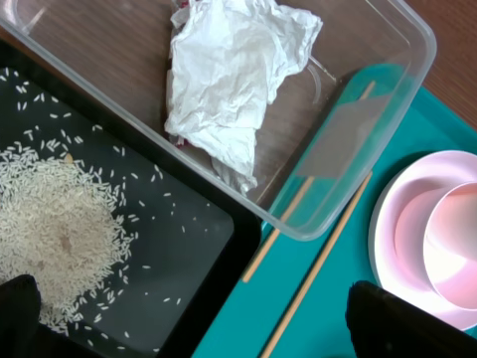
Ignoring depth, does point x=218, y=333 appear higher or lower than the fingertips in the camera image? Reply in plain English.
In the camera image, point x=218, y=333 appears lower than the fingertips.

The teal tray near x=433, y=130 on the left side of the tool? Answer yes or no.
no

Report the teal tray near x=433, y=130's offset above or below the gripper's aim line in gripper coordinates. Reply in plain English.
In the gripper's frame, the vertical correction needed to align with the teal tray near x=433, y=130 is 3.2cm down.

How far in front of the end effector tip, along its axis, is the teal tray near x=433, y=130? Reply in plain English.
The forward offset of the teal tray near x=433, y=130 from the gripper's fingertips along the approach axis is 26.5cm.

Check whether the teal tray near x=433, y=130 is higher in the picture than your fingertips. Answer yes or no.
Yes.

